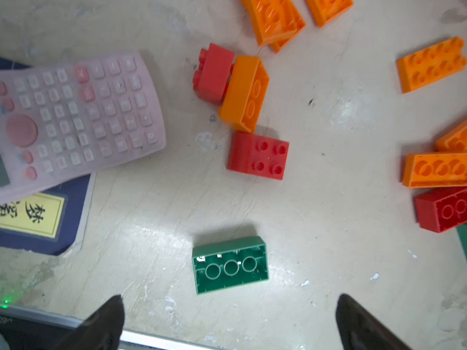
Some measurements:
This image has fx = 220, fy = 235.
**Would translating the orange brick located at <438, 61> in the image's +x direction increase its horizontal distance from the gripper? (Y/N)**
Y.

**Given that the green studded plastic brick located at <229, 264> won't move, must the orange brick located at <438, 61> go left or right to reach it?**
left

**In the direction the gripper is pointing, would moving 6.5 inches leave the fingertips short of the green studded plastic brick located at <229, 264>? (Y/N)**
N.

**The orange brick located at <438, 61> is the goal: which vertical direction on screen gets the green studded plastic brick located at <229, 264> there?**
up

